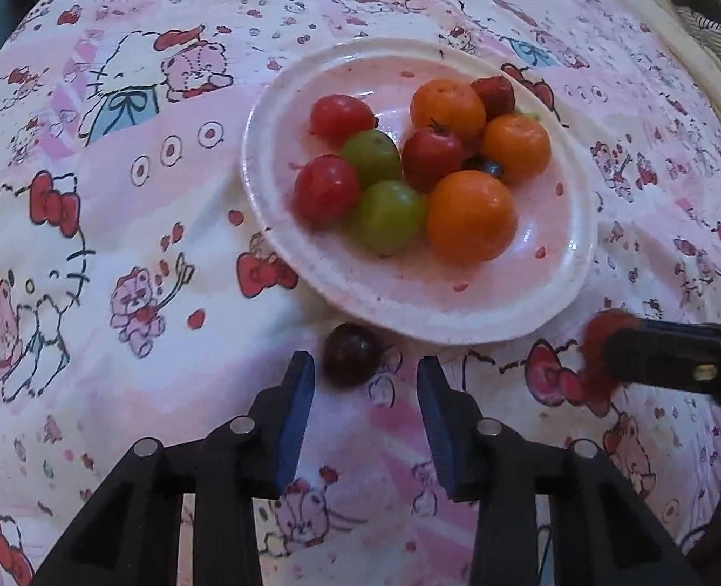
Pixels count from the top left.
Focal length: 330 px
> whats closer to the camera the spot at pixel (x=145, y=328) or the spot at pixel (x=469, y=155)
spot at pixel (x=145, y=328)
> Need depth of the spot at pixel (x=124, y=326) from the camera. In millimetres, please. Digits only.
117
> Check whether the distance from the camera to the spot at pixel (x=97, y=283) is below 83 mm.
No
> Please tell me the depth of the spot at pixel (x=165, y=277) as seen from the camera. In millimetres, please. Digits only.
133
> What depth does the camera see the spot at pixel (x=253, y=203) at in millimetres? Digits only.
127
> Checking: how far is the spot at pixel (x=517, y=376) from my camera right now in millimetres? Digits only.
146
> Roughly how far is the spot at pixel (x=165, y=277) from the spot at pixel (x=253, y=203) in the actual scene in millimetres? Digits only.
55
